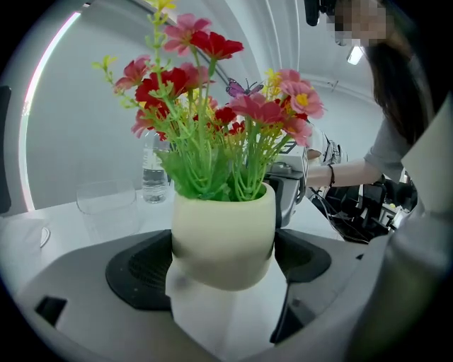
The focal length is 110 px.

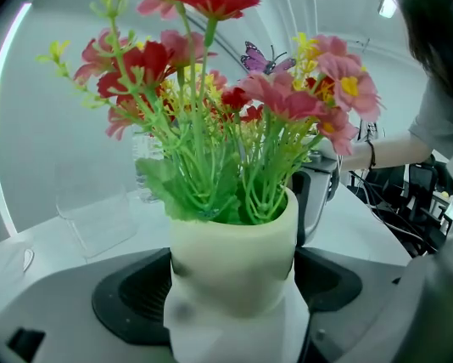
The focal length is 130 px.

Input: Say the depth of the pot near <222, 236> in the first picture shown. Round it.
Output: About 7 cm
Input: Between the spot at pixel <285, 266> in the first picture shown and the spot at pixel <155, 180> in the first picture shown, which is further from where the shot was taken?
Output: The spot at pixel <155, 180> in the first picture shown
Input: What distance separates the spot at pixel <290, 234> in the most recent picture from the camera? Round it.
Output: About 8 cm
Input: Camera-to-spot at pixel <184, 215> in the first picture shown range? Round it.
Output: About 8 cm
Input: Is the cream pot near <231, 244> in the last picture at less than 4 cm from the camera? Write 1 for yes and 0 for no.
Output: 0
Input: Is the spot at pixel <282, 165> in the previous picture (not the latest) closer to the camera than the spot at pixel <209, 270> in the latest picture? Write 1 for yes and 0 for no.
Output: 0
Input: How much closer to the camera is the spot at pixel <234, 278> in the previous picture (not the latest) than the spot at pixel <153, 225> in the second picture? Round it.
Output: 11 cm
